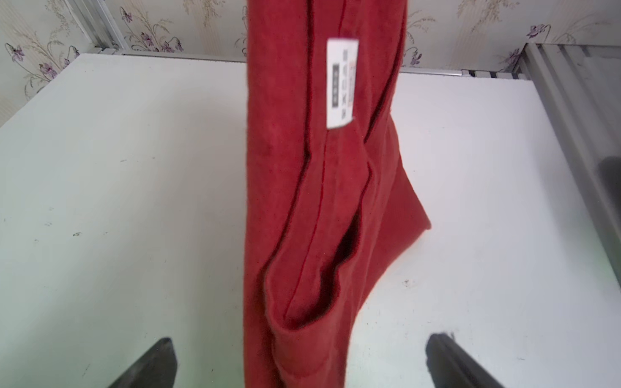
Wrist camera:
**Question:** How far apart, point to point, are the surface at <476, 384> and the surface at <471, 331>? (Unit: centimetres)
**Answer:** About 17.8 cm.

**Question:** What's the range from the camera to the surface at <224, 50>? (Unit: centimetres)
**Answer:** About 53.2 cm.

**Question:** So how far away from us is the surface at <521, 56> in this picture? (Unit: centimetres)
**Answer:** About 44.2 cm.

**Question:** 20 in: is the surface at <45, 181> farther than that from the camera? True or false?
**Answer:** False.

